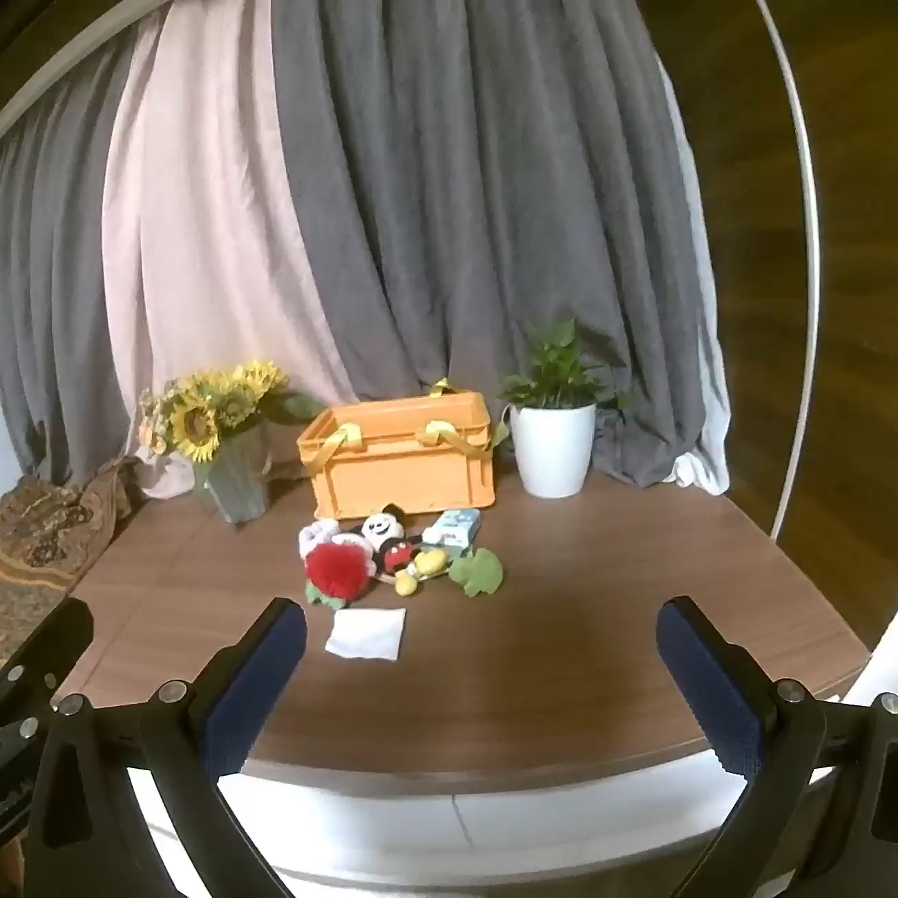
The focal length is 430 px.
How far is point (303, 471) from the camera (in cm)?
80.7
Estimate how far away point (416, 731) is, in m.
0.317
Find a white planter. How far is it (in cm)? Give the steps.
Pixel: (552, 441)
Edges: (516, 453), (591, 451)
Size in the image = √((591 − 516)² + (453 − 451)²) = 75 px
True size ≈ 11.8 cm
Depth = focal length × true size / size in the image = 430 × 11.8 / 75 = 67.7 cm
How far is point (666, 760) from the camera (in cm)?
28.2
